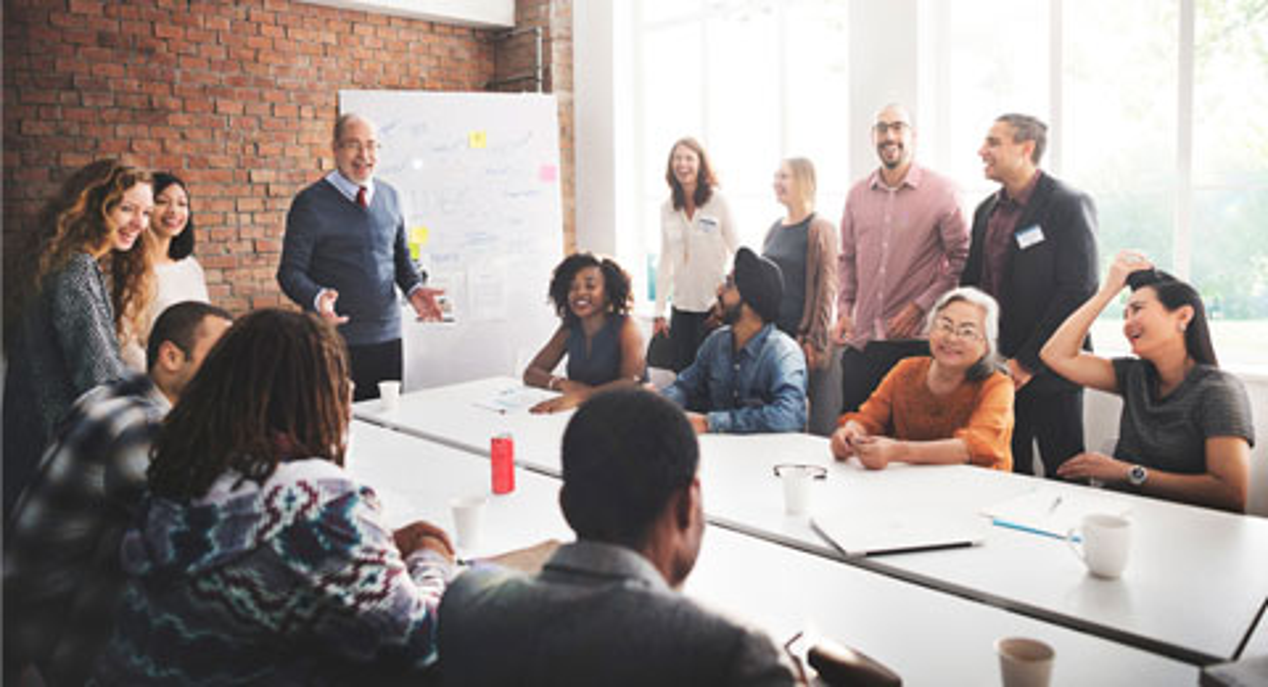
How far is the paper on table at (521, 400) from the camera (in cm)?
353.1
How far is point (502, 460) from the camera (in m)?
2.381
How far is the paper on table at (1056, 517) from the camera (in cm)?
210.0
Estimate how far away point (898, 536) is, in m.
1.953
